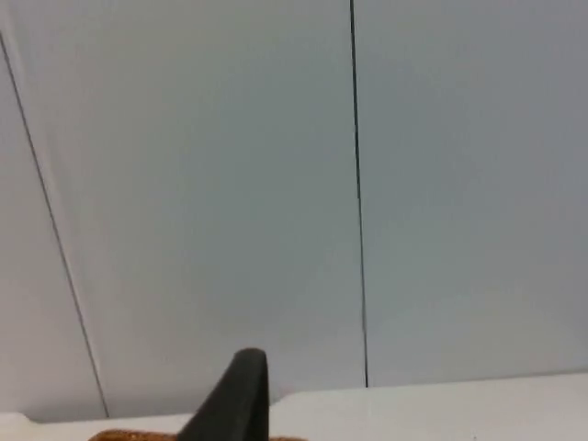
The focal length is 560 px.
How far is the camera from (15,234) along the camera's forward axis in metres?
0.750

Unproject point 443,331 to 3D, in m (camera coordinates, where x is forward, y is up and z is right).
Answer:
(0.809, -0.137, 0.216)

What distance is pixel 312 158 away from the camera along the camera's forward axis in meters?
0.702

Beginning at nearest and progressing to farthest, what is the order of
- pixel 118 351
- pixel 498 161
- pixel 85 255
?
pixel 498 161 < pixel 85 255 < pixel 118 351

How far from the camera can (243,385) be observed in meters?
0.097

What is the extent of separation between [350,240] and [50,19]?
445 mm

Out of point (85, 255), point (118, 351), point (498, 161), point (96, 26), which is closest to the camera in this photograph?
point (96, 26)

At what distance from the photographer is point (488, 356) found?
2.715 ft

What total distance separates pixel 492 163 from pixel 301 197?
9.55 inches

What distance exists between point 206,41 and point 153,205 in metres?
0.218

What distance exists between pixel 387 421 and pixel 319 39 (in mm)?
516

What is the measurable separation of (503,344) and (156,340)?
50.5 cm

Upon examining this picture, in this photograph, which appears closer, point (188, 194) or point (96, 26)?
point (96, 26)

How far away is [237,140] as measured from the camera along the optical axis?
692 mm

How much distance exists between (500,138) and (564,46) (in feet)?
0.397

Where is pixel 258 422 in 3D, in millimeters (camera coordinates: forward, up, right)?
(95, -31, -6)

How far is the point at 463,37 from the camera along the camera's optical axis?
641mm

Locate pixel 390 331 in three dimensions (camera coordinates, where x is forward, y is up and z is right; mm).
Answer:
(810, -137, 140)

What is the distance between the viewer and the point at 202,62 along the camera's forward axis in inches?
25.72

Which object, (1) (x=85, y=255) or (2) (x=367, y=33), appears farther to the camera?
(1) (x=85, y=255)

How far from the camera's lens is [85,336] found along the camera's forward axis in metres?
0.821

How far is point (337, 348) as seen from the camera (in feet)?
2.706

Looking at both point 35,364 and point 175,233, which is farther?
point 35,364
